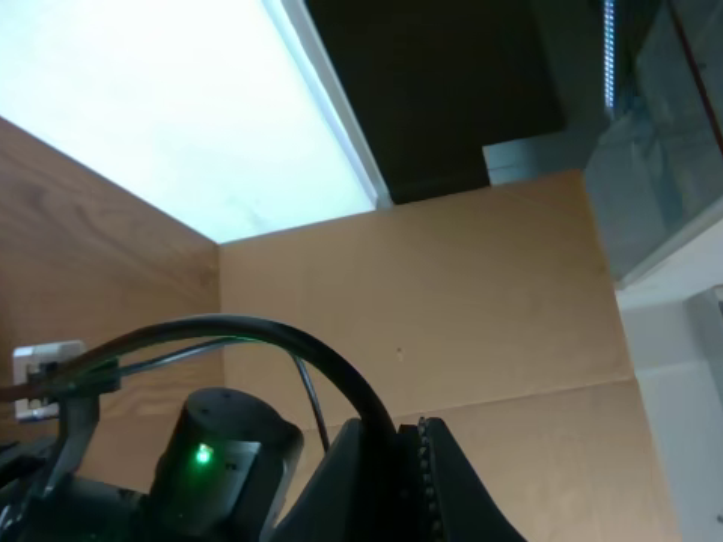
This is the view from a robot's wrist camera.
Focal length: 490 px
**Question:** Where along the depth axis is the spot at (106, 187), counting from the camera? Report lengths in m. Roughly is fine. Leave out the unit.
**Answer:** 0.76

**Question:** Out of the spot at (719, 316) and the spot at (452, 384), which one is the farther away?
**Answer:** spot at (719, 316)

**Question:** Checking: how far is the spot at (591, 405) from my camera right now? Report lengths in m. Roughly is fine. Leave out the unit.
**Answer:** 0.83

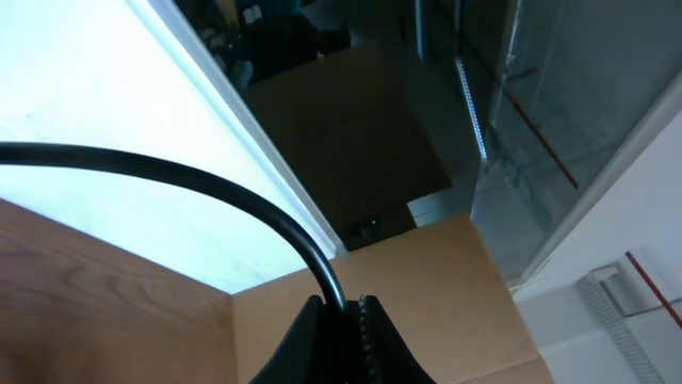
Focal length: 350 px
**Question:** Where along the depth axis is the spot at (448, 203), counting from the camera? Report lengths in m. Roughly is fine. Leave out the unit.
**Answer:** 1.07

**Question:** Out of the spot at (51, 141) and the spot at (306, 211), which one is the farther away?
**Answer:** spot at (306, 211)

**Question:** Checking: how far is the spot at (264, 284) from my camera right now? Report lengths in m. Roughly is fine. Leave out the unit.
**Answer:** 1.07

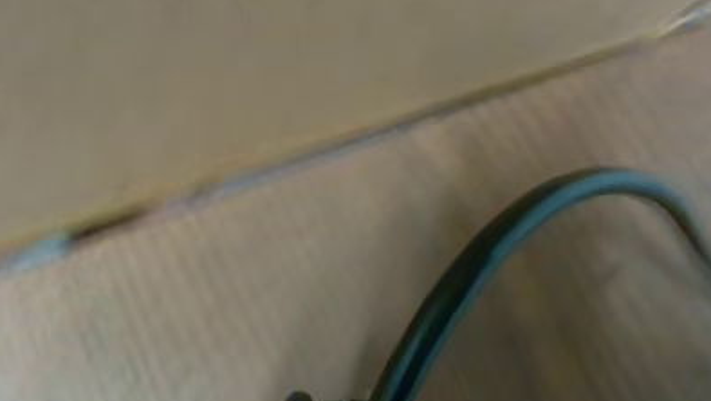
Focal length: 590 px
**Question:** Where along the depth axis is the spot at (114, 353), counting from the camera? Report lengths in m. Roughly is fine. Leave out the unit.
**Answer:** 0.14

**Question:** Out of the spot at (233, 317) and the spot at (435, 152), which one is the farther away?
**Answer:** spot at (435, 152)

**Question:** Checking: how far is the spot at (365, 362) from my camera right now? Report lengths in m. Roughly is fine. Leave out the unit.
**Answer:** 0.15

